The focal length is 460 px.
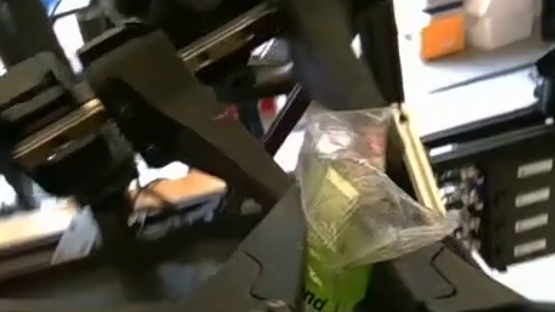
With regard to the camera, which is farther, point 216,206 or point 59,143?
point 216,206

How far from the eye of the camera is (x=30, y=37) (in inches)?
18.12

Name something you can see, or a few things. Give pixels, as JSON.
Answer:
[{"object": "clear-wrapped candy", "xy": [355, 196]}]

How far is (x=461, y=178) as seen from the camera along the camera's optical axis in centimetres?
60.0

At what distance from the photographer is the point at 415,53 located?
305.4cm

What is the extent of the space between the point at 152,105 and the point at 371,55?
39.7 centimetres

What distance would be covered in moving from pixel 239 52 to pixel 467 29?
326.8cm

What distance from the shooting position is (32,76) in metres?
0.15

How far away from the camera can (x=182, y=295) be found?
0.49 metres

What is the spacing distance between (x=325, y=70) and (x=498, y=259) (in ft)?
1.95

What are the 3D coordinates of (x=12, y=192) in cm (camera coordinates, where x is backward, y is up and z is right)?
(-261.6, -20.9, -152.5)

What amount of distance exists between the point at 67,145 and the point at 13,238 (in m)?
0.58

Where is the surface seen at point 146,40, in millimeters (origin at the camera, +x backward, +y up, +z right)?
(-147, 37, -42)

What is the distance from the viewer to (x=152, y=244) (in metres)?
0.57

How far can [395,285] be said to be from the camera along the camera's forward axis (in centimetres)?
6.6

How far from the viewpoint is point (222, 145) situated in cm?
14.7

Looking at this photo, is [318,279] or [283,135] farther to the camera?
[283,135]

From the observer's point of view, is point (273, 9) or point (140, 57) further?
point (273, 9)
